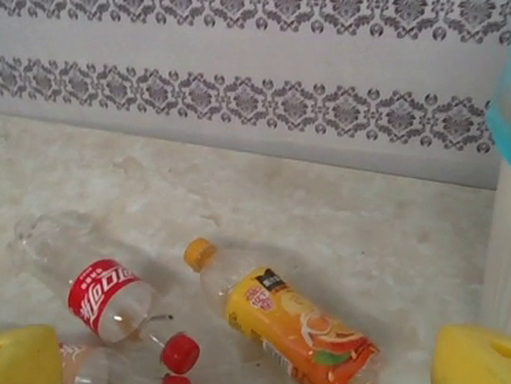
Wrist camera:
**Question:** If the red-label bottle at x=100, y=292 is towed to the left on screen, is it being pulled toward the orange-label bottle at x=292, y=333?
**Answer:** no

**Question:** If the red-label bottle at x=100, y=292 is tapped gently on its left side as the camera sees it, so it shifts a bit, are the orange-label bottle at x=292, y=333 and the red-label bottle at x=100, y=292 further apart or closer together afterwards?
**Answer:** closer together

